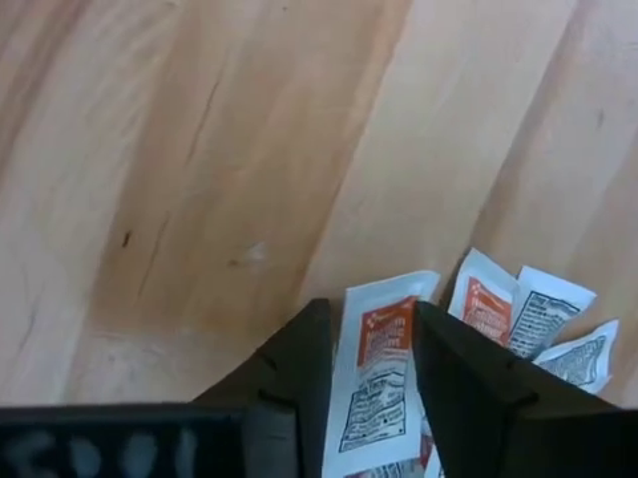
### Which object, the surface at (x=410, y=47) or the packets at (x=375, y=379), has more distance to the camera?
the packets at (x=375, y=379)

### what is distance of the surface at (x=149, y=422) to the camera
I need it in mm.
36 mm

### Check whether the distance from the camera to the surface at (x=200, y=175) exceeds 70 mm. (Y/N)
Y

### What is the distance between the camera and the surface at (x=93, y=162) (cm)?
8.1 cm

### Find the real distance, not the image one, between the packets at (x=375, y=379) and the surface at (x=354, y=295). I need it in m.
0.028 m

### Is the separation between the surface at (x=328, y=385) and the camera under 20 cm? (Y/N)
Y

